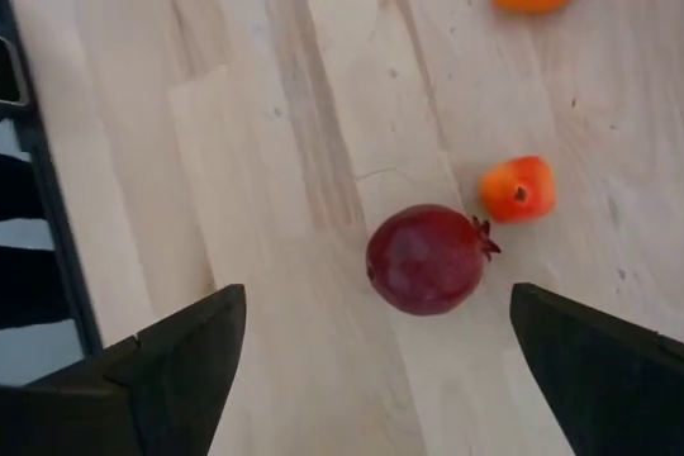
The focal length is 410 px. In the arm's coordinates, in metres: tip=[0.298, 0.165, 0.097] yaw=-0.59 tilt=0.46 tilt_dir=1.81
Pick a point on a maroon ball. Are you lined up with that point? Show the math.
Maroon ball: pixel (428, 259)
Spot straight below the gripper: (411, 270)
Error right in the image: about 0.007 m
Error up in the image: about 0.004 m
Image right, in the arm's axes = (cos(yaw), sin(yaw)) = (cos(-0.59), sin(-0.59)) = (0.831, -0.556)
Image up, in the arm's axes = (-sin(yaw), cos(yaw)) = (0.556, 0.831)
Move = error right * image right + error up * image up = 0.007 * (0.831, -0.556) + 0.004 * (0.556, 0.831) = (0.008, -0.001) m
Target = tip + move = (0.298, 0.165) + (0.008, -0.001) = (0.306, 0.164) m
Distance to move = sqrt(0.008^2 + (-0.001)^2) = 0.008 m
Lined up (within 0.02 m)? 0.008 < 0.02, so yes
